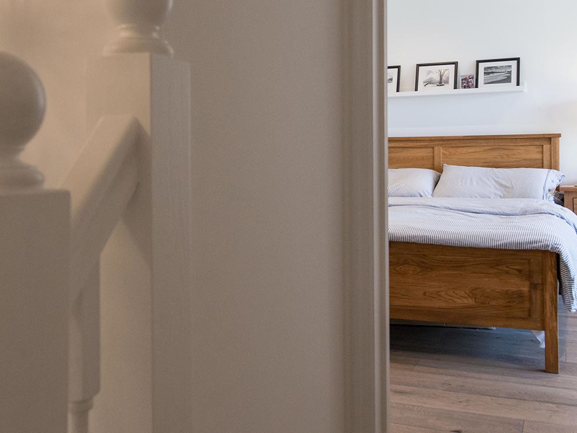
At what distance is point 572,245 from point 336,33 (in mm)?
2378

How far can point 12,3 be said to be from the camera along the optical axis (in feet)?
3.31

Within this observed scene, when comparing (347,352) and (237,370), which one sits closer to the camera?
(237,370)

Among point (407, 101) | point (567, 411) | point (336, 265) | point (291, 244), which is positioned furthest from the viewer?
point (407, 101)

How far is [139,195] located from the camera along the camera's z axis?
0.83 meters

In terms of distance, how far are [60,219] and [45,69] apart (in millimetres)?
427

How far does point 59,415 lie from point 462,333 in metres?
3.48

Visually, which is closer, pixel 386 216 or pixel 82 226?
pixel 82 226

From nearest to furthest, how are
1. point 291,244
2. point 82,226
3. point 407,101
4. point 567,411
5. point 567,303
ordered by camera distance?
point 82,226, point 291,244, point 567,411, point 567,303, point 407,101

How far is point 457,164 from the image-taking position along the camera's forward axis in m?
5.69

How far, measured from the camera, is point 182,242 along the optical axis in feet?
2.92

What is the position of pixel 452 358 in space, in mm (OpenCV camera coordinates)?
(707, 619, 3385)

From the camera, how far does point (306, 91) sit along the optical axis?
1.46m

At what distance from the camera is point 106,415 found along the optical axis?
0.89 meters

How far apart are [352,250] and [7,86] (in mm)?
1177

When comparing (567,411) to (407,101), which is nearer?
(567,411)

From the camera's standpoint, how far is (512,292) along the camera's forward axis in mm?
3326

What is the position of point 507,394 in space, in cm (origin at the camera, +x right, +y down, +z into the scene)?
(80, 65, 285)

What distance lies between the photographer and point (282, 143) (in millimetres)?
1332

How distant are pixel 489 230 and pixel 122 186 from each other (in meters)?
2.81

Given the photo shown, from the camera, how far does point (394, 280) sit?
3485mm

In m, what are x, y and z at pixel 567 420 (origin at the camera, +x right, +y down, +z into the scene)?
(0.91, 0.67, 2.54)

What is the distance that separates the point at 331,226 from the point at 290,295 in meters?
0.29
